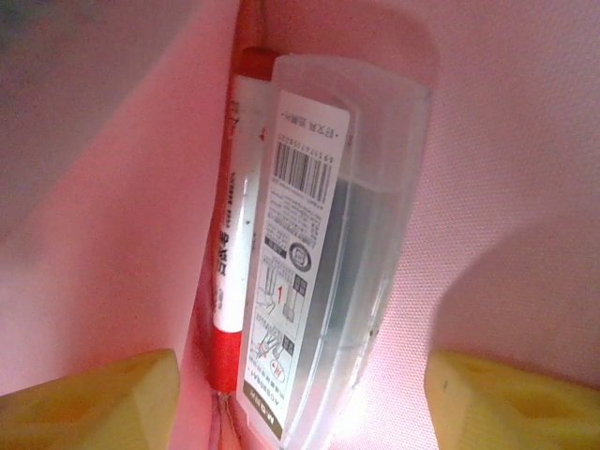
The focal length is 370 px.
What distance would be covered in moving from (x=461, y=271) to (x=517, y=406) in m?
0.035

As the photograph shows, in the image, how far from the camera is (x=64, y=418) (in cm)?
6.8

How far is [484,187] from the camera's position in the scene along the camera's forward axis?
90mm

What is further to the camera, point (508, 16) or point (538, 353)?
point (538, 353)

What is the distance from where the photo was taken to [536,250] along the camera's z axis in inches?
3.42

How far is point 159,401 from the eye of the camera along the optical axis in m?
0.082

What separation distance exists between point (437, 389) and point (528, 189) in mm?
51

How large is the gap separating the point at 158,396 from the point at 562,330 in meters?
0.095

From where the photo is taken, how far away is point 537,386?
71 mm

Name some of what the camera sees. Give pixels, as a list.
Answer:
- red-and-white marker [235, 235]
- barcode label [302, 197]

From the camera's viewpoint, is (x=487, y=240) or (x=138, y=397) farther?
(x=487, y=240)

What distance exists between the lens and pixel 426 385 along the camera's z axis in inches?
3.66

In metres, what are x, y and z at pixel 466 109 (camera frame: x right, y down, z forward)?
(0.039, -0.028, 0.086)

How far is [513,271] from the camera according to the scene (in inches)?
3.56

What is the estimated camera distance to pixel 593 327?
8.3 cm

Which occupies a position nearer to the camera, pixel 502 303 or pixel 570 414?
pixel 570 414

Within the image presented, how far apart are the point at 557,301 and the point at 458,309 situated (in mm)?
22

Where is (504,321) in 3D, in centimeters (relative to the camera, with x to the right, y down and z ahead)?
(5.3, 2.4, 9.4)
